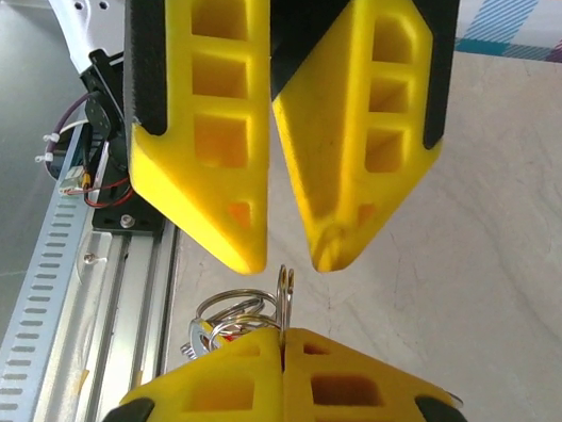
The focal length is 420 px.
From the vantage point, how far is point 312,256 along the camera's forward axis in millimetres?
107

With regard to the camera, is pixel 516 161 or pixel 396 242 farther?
pixel 516 161

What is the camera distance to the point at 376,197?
0.309ft

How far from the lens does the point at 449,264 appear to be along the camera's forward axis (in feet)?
1.499

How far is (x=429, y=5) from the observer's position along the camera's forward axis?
0.093m

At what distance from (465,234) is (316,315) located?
0.205 m

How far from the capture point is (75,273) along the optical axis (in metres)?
0.393

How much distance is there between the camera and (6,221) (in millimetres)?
410

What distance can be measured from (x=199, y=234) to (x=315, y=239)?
32mm

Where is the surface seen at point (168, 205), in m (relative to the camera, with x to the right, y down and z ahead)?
(-0.023, -0.001, 0.085)

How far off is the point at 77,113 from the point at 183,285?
255mm

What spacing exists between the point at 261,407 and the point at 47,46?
0.622 metres

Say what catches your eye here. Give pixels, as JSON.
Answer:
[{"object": "thin silver keyring", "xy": [283, 283]}]

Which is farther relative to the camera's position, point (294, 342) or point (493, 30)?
point (493, 30)

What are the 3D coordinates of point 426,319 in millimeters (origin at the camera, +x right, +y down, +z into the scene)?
(145, 107, 420)

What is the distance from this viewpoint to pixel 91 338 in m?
0.366

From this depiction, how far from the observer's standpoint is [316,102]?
108mm

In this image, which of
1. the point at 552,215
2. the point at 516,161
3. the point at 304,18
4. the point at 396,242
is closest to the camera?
the point at 304,18
